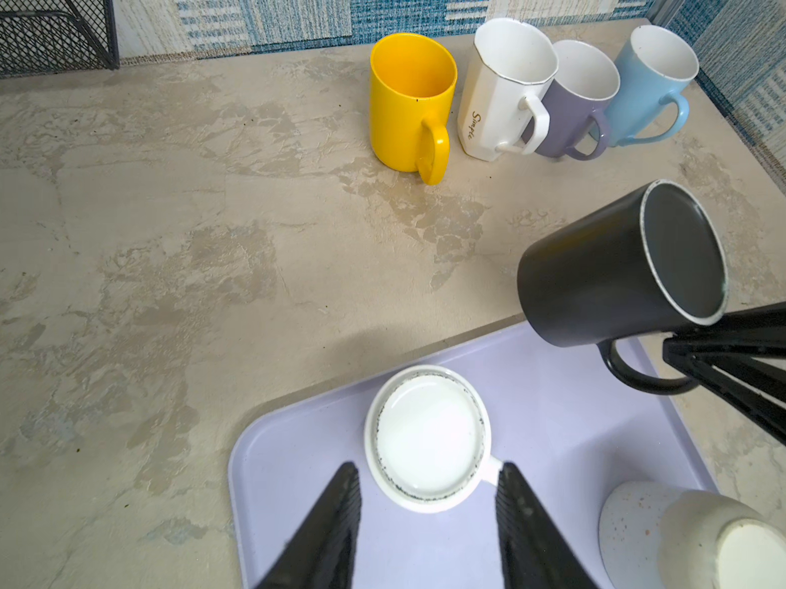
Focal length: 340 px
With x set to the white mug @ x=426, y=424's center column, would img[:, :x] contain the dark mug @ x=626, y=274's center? No.
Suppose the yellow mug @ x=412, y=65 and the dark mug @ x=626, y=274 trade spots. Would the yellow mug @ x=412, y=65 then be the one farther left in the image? No.
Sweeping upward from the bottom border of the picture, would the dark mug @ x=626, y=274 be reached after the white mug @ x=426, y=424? Yes.
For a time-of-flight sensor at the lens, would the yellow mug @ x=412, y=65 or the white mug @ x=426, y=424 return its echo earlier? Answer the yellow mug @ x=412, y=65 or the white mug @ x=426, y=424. The white mug.
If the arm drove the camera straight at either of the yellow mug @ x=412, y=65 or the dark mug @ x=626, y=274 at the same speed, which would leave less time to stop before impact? The dark mug.
